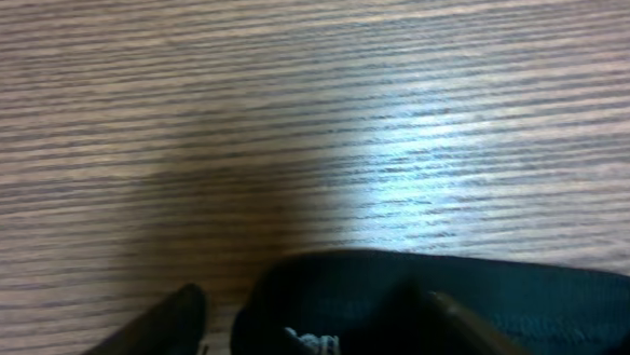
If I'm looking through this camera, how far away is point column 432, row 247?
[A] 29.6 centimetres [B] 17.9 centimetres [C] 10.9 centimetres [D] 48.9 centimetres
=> [C]
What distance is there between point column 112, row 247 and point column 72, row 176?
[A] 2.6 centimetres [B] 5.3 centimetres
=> [A]
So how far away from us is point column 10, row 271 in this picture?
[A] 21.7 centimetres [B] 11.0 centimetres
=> [B]
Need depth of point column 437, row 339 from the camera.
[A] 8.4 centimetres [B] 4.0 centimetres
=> [A]
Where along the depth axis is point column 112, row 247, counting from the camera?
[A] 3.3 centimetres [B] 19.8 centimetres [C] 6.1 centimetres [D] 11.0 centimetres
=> [D]
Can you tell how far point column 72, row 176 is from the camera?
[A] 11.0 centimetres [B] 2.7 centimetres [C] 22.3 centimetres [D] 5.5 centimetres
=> [A]
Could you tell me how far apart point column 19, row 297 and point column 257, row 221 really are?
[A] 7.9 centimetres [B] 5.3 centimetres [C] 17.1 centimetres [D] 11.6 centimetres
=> [A]
